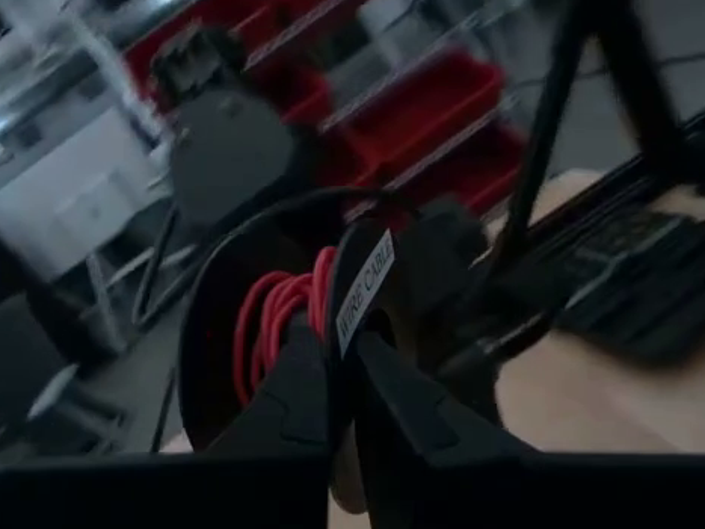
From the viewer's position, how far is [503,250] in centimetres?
55.3

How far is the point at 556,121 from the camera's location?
527 millimetres

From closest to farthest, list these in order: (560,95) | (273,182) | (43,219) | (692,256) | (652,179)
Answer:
(273,182) → (692,256) → (560,95) → (652,179) → (43,219)

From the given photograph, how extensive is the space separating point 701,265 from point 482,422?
1.478ft

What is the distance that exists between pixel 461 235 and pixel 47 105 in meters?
5.018

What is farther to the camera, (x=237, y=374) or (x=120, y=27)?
(x=120, y=27)

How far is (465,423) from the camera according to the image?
0.066m

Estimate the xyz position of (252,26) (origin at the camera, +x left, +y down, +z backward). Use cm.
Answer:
(36.1, -85.6, -173.1)

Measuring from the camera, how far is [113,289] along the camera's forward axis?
4.725 meters

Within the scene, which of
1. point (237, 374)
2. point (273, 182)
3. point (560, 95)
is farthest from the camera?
point (560, 95)

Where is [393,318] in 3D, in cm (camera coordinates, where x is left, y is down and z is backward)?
(-1.0, 1.4, -12.8)

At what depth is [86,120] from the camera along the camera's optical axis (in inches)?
168.34

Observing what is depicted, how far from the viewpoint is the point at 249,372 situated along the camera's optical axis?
0.370 ft

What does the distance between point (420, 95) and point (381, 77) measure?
0.680ft

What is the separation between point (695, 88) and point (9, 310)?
128.59 inches

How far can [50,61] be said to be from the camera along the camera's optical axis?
12.763 feet

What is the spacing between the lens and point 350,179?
2059 mm

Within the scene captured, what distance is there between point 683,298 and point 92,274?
16.731ft

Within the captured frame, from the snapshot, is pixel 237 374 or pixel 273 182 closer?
pixel 237 374

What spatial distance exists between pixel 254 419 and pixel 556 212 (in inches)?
24.75

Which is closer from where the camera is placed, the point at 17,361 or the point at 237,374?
the point at 237,374

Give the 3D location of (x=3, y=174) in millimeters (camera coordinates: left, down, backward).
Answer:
(3158, -815, -4120)

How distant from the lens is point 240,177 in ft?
0.678
